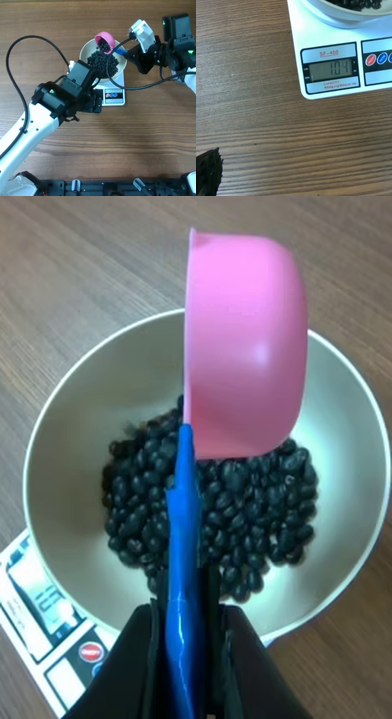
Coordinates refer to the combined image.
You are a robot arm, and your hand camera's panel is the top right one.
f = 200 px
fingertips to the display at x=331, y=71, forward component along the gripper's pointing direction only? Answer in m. 0.15
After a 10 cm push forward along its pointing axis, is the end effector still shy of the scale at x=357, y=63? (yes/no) yes
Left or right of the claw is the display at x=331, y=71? right
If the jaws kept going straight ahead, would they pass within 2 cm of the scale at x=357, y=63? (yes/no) no
